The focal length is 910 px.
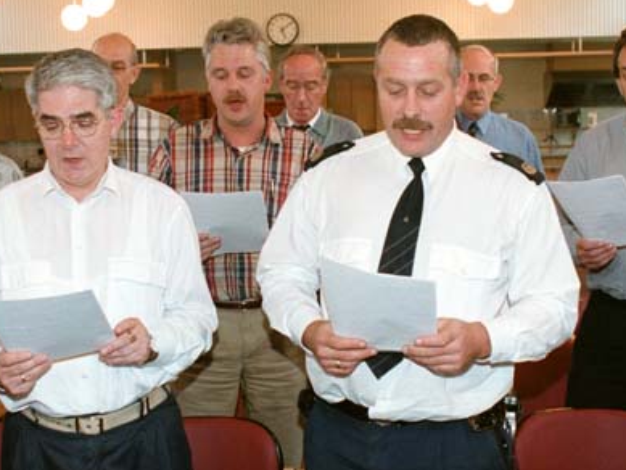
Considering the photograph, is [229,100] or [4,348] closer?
[4,348]

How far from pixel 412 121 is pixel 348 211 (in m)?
0.26

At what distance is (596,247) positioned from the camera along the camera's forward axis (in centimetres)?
295

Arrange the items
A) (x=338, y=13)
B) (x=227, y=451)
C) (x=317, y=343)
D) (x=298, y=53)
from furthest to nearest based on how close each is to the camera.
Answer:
(x=338, y=13)
(x=298, y=53)
(x=227, y=451)
(x=317, y=343)

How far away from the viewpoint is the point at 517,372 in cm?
363

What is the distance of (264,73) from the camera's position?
3.20 metres

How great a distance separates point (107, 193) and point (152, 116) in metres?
1.77

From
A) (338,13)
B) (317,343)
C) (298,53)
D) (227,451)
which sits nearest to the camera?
(317,343)

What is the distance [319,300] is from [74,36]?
12.1 metres

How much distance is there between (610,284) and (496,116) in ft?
5.98

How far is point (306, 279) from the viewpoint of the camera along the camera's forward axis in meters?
2.26

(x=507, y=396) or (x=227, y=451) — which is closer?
(x=507, y=396)

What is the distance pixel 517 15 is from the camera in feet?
42.8

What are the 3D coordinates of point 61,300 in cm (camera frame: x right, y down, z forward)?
(-51, 13, 184)

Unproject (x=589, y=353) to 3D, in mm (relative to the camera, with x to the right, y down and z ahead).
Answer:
(948, 406, 3112)

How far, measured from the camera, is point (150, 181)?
2267mm

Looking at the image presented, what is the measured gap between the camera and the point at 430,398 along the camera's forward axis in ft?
6.61

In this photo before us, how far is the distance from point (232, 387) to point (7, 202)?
1.25 m

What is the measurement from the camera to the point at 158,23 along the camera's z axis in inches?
524

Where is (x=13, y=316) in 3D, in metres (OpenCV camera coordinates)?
(-0.61, 0.17, 1.86)

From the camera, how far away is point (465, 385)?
204 cm

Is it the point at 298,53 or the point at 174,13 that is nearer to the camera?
the point at 298,53

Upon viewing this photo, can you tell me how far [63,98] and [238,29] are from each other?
3.97 feet
